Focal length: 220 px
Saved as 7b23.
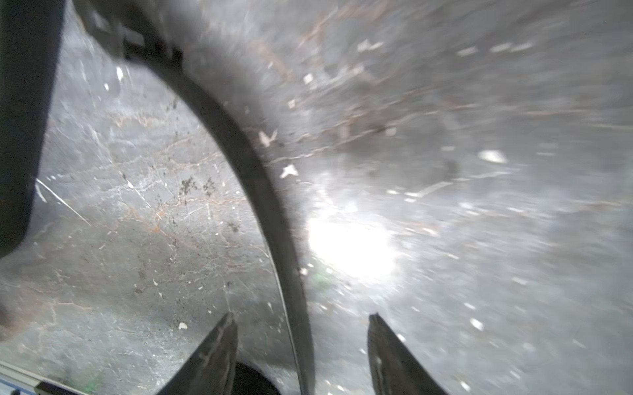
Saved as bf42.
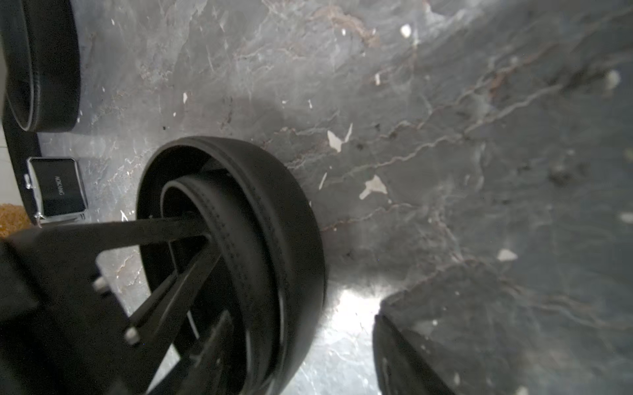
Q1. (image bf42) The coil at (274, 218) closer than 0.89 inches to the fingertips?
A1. no

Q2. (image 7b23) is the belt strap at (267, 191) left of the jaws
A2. yes

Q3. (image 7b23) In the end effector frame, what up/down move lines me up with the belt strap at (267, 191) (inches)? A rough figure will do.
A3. Estimate: 1 inch up.

